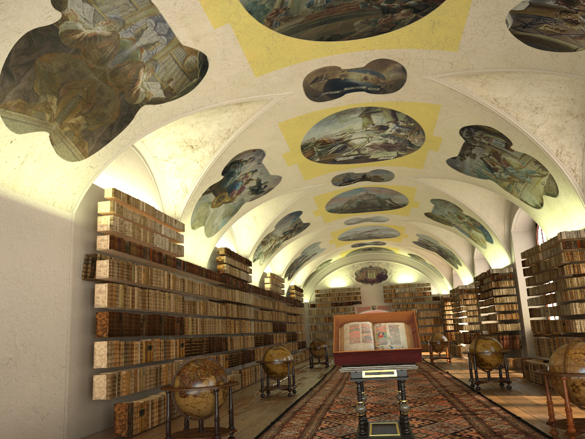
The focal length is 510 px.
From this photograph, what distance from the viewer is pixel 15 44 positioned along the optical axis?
695cm

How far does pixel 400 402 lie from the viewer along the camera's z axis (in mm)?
8406

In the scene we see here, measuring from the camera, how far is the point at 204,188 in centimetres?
1437

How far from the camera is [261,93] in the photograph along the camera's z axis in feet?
38.4

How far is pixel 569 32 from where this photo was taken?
861 centimetres

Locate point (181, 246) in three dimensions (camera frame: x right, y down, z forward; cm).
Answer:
(-298, 46, 1365)

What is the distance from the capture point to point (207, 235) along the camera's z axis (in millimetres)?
16546

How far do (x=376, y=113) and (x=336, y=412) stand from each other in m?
7.81

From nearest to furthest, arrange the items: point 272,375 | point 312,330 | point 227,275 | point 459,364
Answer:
point 272,375, point 227,275, point 459,364, point 312,330

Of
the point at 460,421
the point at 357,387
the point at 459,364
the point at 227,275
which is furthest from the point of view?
the point at 459,364

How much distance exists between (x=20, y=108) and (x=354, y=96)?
779cm

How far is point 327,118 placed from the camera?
548 inches

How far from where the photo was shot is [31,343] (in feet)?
27.0

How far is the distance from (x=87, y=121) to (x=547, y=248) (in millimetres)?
11843

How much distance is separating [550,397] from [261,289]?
16311 mm

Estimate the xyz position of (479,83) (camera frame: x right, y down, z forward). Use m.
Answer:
(4.25, -3.33, 11.55)

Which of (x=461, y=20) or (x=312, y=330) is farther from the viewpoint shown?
(x=312, y=330)

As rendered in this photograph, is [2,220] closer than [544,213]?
Yes

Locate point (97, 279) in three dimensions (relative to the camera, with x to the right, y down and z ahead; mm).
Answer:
(-3862, 981, 10026)

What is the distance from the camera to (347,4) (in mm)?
9176

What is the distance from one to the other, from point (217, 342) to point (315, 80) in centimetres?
863

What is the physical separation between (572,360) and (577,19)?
5.44 meters

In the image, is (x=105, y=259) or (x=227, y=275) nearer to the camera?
(x=105, y=259)
